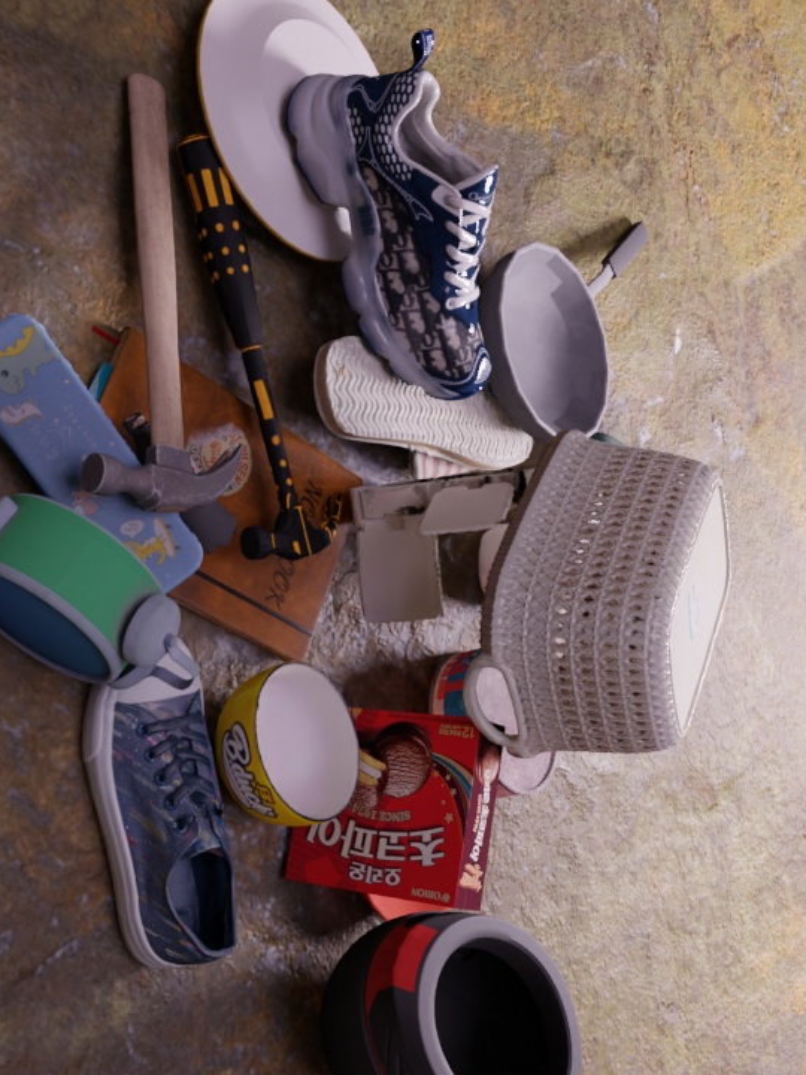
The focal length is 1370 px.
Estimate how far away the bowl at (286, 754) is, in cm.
99.2
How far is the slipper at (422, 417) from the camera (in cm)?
113.1
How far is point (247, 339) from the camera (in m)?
0.994
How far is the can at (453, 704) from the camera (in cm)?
115.2
